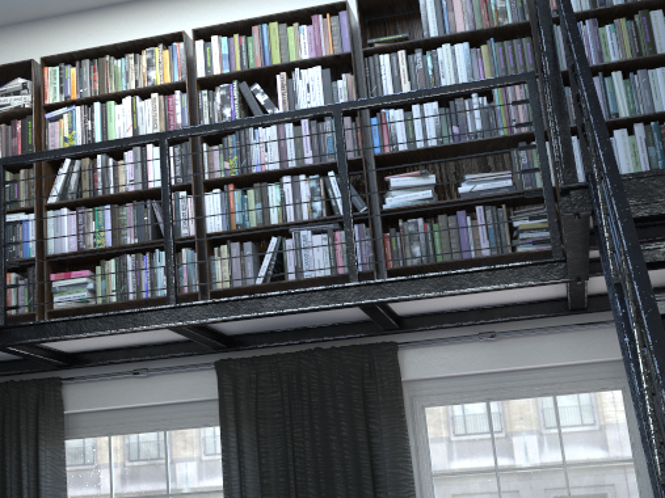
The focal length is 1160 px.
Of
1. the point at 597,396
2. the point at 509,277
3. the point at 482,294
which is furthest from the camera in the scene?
the point at 597,396

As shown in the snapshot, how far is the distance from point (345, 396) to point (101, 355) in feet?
4.41

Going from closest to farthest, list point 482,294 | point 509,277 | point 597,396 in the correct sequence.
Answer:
1. point 509,277
2. point 482,294
3. point 597,396

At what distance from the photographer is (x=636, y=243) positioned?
2.53 m

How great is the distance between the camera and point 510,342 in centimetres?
581

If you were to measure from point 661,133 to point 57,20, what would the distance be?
3439 mm

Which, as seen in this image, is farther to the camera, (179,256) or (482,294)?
(179,256)

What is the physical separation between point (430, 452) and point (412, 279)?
1.27 m

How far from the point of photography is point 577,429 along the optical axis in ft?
19.0

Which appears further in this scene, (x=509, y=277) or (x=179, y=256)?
(x=179, y=256)

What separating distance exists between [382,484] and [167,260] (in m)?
1.53

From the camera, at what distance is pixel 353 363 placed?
5.82m

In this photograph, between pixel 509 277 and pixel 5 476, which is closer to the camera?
pixel 509 277

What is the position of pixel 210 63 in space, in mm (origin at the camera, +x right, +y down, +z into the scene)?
(-650, -992, 6145)

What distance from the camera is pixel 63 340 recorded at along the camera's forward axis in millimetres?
5302

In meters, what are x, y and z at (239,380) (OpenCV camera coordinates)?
(-0.47, 0.67, 5.92)

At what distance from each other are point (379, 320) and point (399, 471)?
2.43 feet

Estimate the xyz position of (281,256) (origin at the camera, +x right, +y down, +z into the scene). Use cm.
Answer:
(-26, 4, 594)

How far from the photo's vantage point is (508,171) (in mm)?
5734

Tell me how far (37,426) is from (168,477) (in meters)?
0.75

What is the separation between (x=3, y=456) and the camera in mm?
6098

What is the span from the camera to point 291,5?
6.41m

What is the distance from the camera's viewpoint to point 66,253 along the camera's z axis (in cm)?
606
